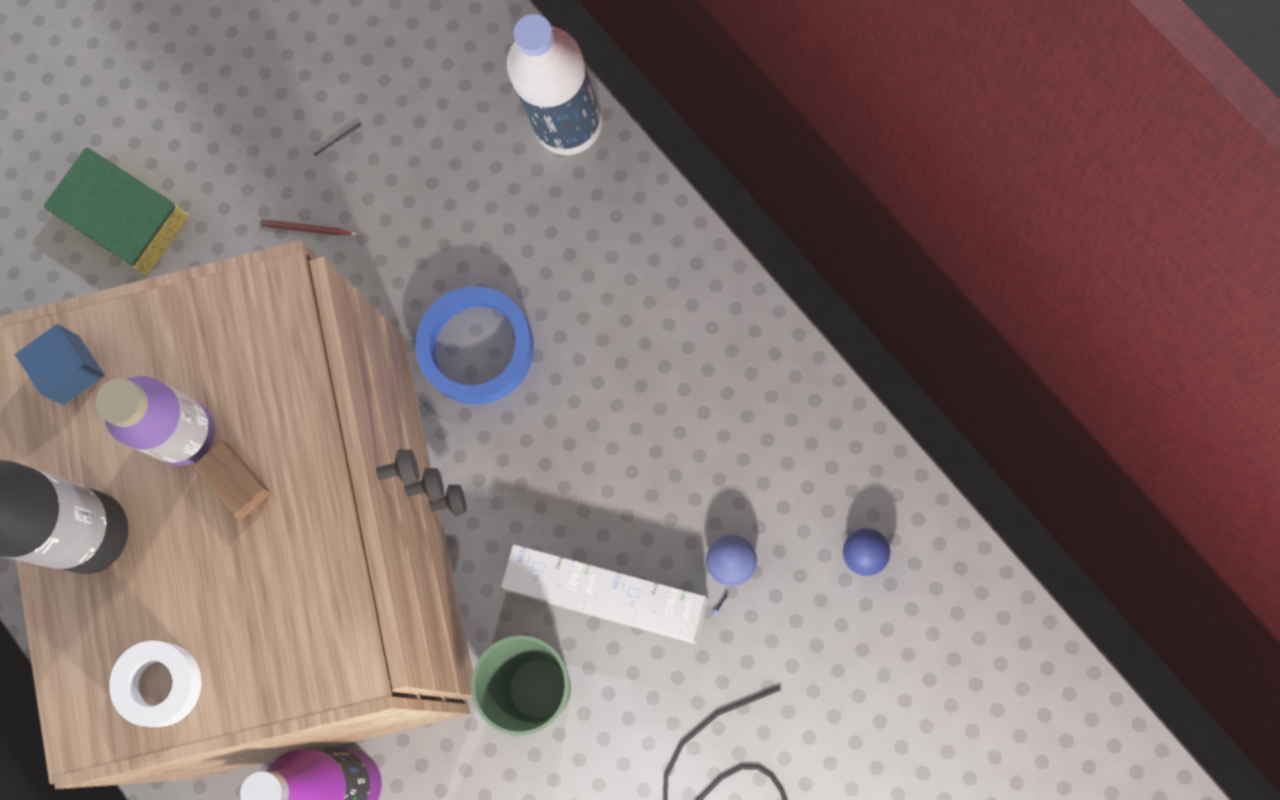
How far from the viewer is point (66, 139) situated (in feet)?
5.18

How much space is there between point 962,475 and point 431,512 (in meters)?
0.84

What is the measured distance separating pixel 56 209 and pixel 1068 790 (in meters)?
1.01

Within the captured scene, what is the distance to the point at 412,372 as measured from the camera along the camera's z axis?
1504 millimetres

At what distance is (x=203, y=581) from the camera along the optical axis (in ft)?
3.94

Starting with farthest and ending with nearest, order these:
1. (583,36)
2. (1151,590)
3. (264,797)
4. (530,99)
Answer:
(583,36)
(1151,590)
(530,99)
(264,797)

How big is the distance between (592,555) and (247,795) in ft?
1.22

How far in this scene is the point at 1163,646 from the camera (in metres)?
1.93

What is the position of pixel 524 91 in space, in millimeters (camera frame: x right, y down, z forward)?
(-95, -252, 1394)

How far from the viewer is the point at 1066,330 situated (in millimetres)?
1400

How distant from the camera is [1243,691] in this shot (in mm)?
1753

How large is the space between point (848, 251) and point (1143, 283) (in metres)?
0.74

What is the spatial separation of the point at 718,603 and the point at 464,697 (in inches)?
8.90

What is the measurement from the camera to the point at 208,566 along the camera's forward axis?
1.20 metres

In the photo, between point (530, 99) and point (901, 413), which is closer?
point (530, 99)

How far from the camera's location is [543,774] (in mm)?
1425

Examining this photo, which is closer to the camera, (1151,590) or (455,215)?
(455,215)

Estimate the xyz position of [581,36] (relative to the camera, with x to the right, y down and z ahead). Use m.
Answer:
(-0.076, -0.472, 2.213)

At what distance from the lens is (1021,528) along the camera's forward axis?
6.677ft

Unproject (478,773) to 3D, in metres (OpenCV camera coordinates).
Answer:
(-0.136, 0.314, 1.430)

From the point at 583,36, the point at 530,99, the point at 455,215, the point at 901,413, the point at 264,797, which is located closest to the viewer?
the point at 264,797

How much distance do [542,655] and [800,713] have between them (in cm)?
22.0

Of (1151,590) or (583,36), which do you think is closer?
(1151,590)
